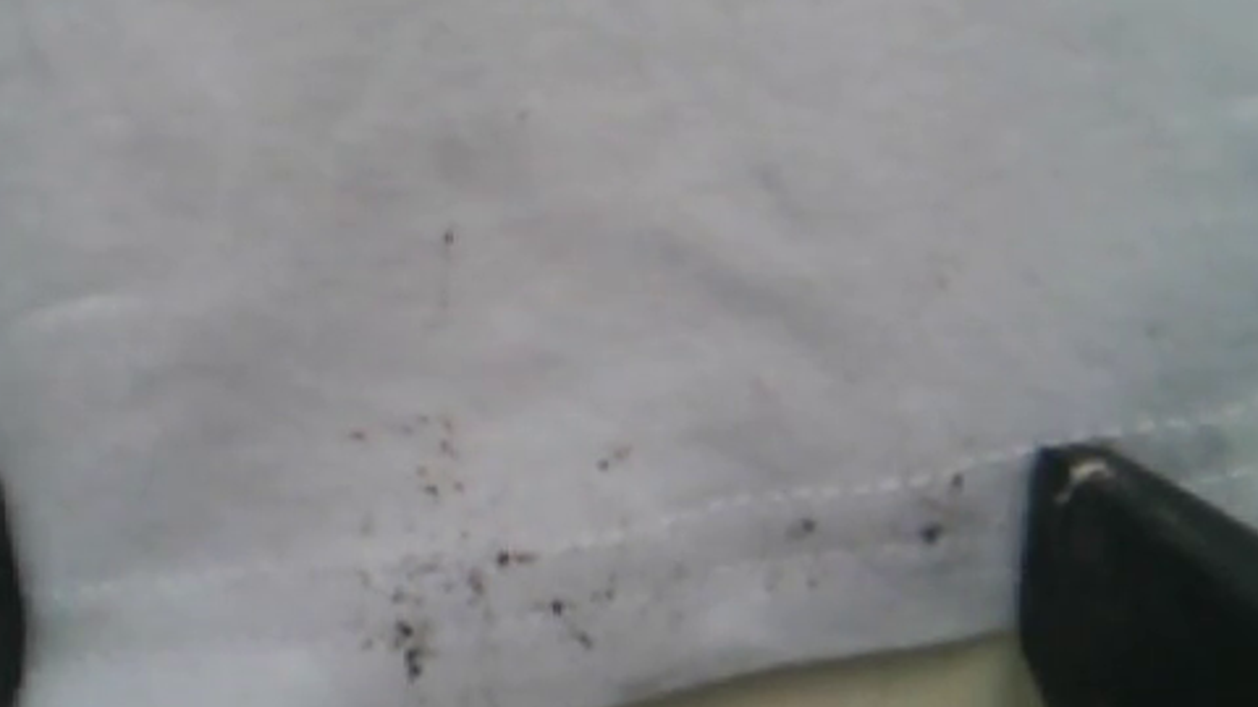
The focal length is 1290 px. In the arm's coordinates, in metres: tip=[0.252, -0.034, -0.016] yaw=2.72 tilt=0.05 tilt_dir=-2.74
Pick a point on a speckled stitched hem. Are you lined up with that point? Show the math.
Speckled stitched hem: at (530, 587)
Going straight down, the gripper lands at: (515, 539)
Offset right in the image ≈ 0.002 m
Offset up in the image ≈ -0.006 m
Image right, in the arm's axes = (cos(yaw), sin(yaw)) = (cos(2.72), sin(2.72)) = (-0.912, 0.409)
Image up, in the arm's axes = (-sin(yaw), cos(yaw)) = (-0.409, -0.912)
Move = offset right · image right + offset up · image up = 0.002 · (-0.912, 0.409) + (-0.006) · (-0.409, -0.912) = (0.001, 0.006) m
New position = tip + move = (0.252, -0.034) + (0.001, 0.006) = (0.253, -0.028) m
Length of the move = √(0.001² + 0.006²) = 0.006 m
Lined up (within 0.02 m)? 0.006 < 0.02, so yes
